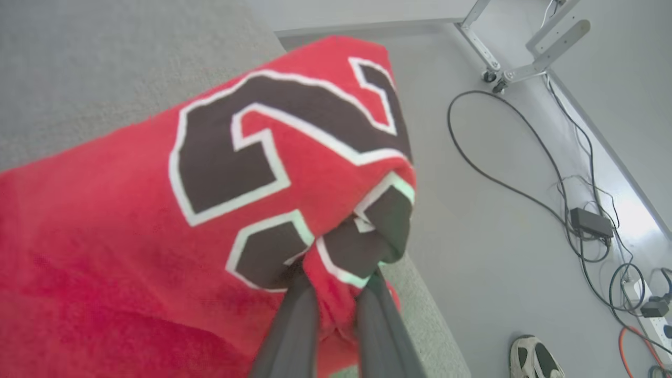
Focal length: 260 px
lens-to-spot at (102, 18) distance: 20.1 centimeters.
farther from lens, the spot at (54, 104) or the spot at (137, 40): The spot at (137, 40).
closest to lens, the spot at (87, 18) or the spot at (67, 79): The spot at (67, 79).
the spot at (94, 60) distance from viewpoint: 17.7 centimeters.
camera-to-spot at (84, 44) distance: 18.2 centimeters.
